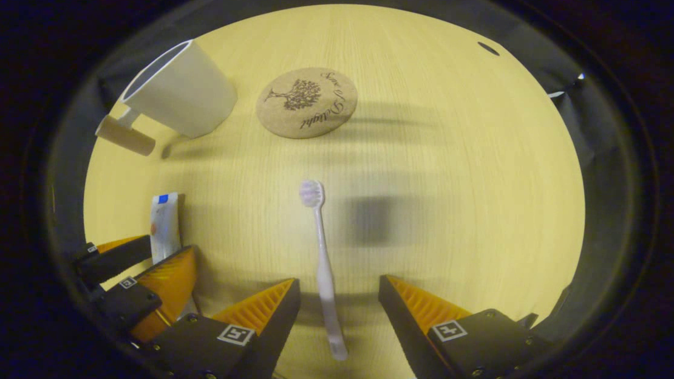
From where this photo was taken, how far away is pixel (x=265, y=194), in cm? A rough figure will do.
13 cm.
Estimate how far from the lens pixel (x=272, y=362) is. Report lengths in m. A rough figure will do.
0.06 m.
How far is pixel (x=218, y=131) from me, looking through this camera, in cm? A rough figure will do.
14 cm.
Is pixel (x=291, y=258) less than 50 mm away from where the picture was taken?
No.
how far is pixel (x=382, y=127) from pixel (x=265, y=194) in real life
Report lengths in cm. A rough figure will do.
10 cm.
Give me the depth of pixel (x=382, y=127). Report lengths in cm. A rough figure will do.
14 cm.
